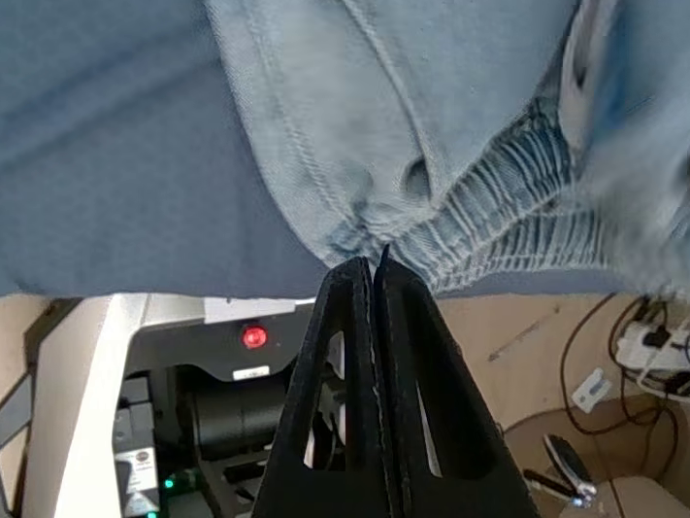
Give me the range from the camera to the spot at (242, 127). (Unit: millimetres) approximately 274 mm
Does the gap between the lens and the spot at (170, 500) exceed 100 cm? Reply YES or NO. NO
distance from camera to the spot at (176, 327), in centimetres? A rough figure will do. approximately 64 cm
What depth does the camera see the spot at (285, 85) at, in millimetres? approximately 269 mm
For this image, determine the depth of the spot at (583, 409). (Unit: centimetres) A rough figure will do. approximately 134 cm
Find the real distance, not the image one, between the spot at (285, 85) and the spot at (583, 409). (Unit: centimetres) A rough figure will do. approximately 125 cm
